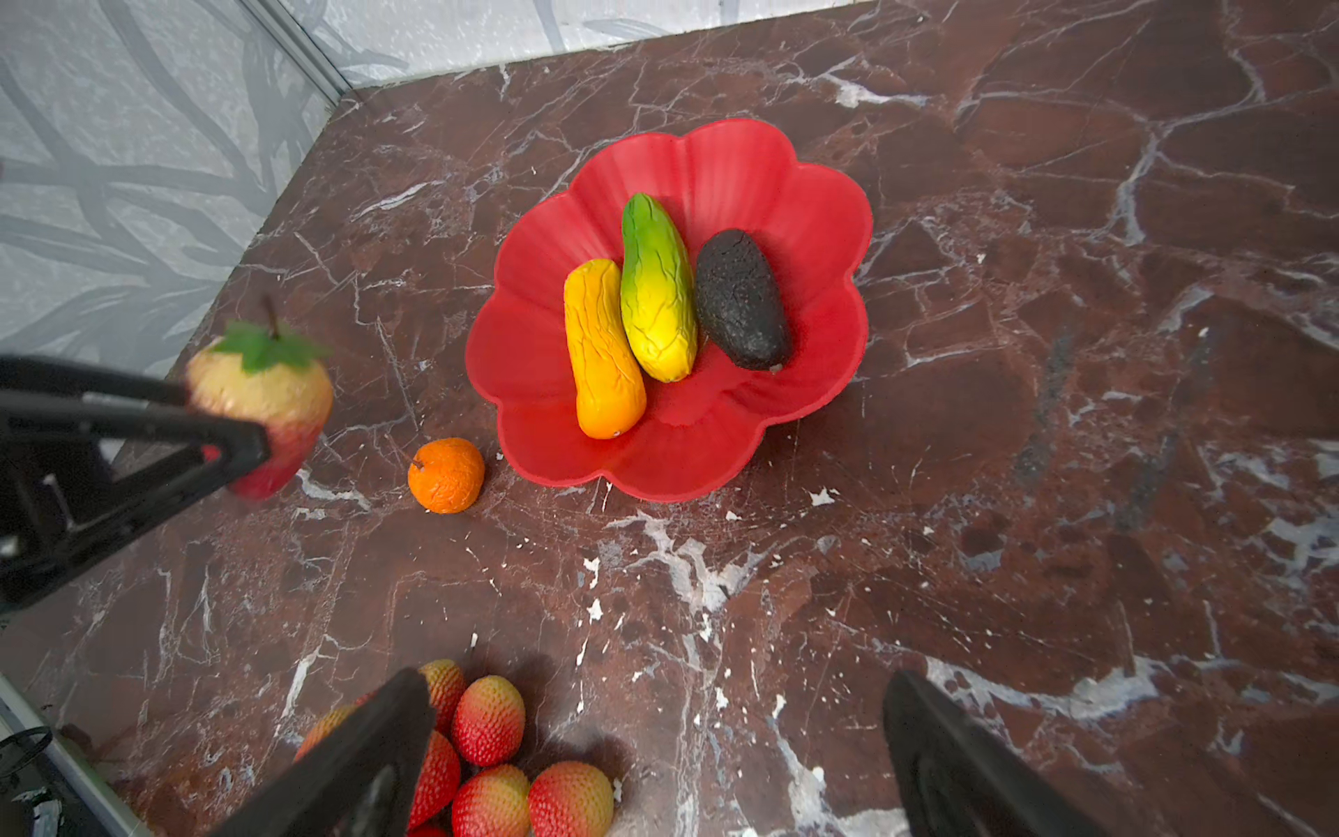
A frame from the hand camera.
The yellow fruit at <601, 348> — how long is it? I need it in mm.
116 mm
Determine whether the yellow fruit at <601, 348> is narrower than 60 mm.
Yes
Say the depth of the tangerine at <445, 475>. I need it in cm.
30.4 cm
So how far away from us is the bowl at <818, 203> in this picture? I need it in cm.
28.1 cm
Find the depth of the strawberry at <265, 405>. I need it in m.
0.188 m
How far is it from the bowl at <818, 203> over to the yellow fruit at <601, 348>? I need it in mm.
153 mm
